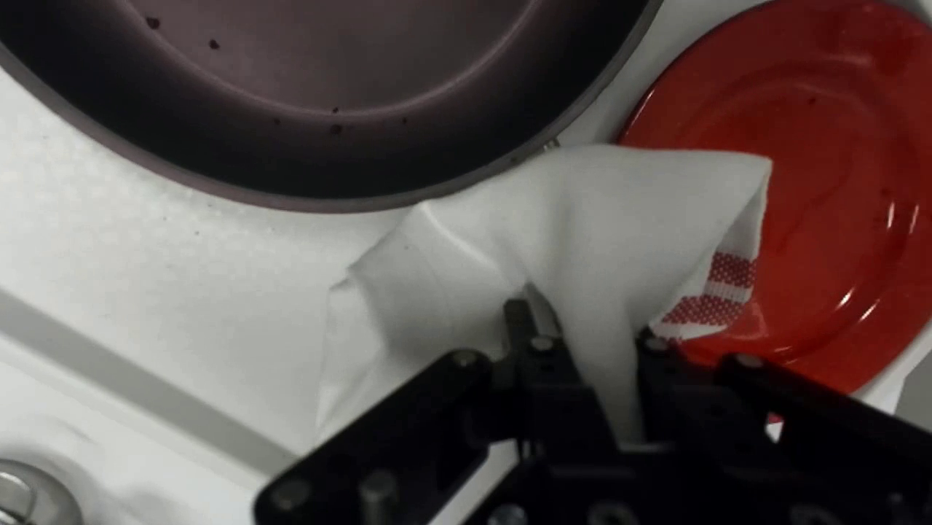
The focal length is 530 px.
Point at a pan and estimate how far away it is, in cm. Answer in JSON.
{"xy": [302, 104], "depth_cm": 26.9}
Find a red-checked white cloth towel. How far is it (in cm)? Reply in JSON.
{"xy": [616, 224], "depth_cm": 15.0}
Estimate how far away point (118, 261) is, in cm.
27.4
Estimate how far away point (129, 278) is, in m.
0.277
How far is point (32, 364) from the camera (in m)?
0.266
